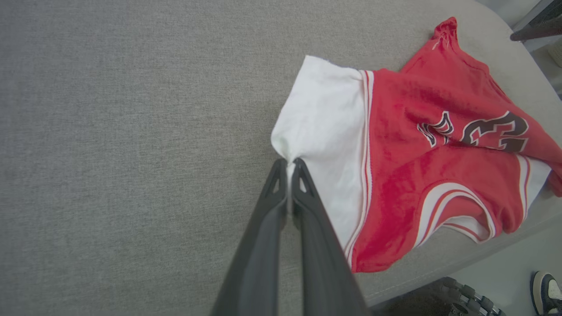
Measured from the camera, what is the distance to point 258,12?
0.792 ft

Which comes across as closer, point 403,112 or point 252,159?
point 252,159

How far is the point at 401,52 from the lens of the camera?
283 millimetres

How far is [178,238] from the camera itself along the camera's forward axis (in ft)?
0.513

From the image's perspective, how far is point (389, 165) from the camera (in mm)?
203

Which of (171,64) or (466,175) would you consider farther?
(466,175)

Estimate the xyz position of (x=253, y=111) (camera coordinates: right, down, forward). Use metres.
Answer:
(-0.024, -0.036, 0.198)

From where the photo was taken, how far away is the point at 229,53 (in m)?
0.211

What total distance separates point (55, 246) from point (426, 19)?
52.7 centimetres

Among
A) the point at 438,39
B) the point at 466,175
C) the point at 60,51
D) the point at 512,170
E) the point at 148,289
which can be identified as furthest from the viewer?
the point at 438,39

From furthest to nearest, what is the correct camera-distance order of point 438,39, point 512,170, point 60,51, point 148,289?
point 438,39 > point 512,170 > point 60,51 > point 148,289

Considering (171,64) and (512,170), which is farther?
(512,170)

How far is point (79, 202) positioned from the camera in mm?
145

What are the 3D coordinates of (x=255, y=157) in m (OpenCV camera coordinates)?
(-0.021, 0.006, 0.187)

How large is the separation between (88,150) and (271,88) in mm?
157

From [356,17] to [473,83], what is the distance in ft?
0.646

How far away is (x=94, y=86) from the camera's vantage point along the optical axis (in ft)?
0.557

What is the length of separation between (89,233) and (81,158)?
0.055 meters

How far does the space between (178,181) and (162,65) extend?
0.348 feet

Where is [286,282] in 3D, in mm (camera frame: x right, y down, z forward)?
(5, 105, 168)

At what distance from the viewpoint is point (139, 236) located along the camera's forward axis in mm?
150

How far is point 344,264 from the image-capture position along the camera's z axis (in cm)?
5.8

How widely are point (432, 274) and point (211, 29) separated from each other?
34.0 centimetres
